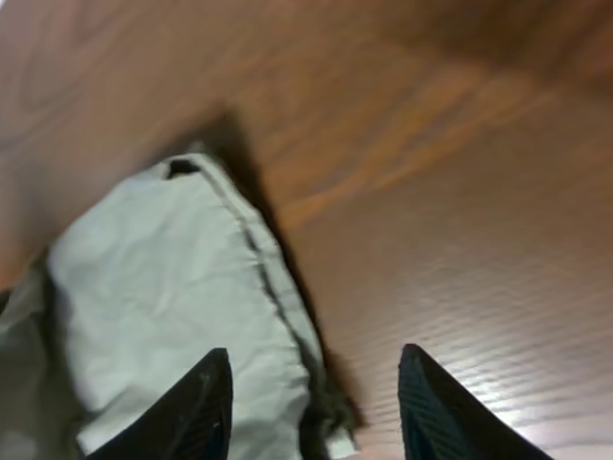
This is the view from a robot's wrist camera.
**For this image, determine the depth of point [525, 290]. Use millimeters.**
210 mm

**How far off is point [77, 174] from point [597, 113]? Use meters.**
0.400 m

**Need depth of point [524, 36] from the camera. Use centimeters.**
19.9 cm

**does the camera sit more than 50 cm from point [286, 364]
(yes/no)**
no

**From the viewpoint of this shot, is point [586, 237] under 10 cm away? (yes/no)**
no

